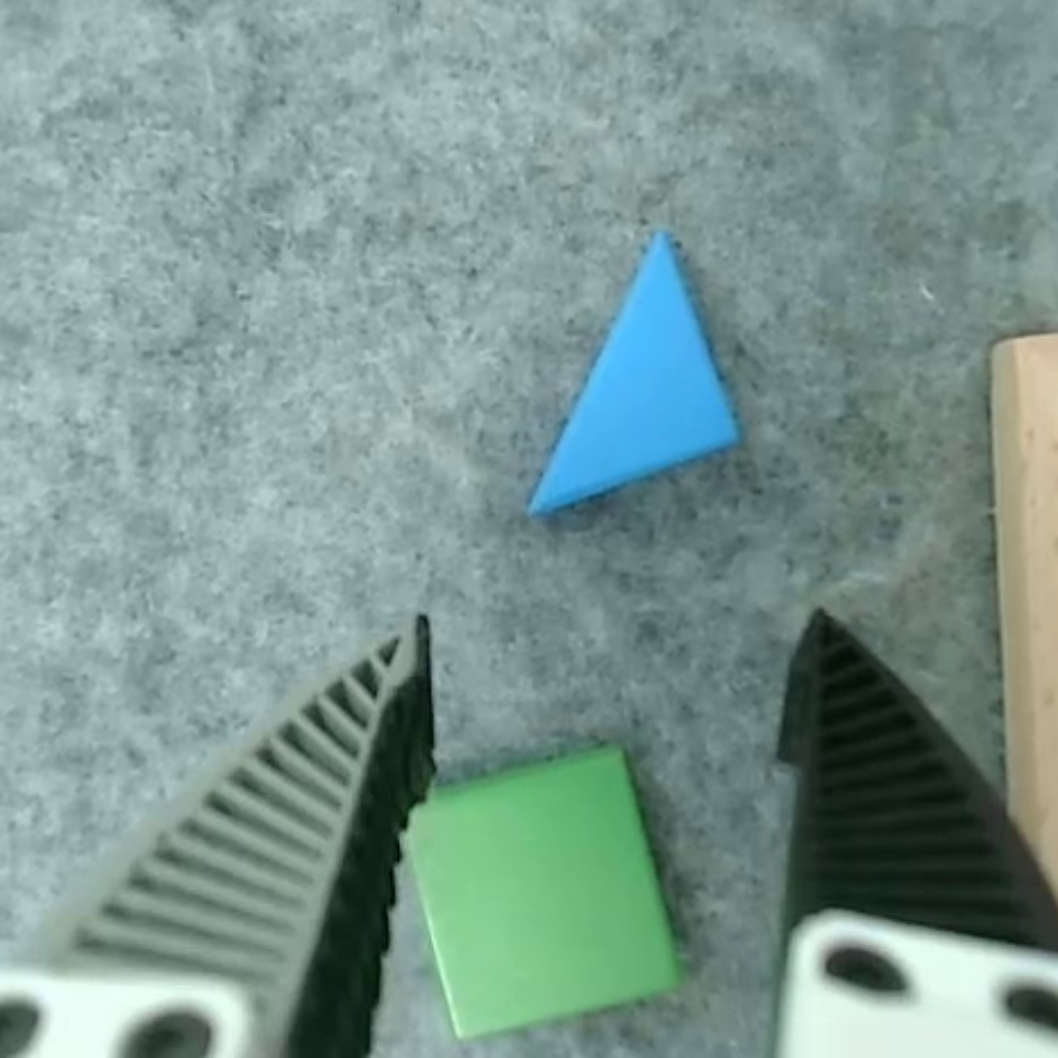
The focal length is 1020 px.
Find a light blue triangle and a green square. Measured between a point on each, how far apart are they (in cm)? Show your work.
Light blue triangle: pixel (639, 398), depth ≈ 15.3 cm
Green square: pixel (539, 884), depth ≈ 15.3 cm
Offset in the image plane ≈ 7.4 cm
Depth offset = 15.3 - 15.3 = 0.0 cm
Straight-line distance = sqrt(offset in the image plane^2 + depth offset^2) = sqrt(7.4^2 + 0.0^2) = 7.4 cm
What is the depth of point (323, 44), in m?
0.16
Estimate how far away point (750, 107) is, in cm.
16.4
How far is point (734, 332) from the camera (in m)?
0.16
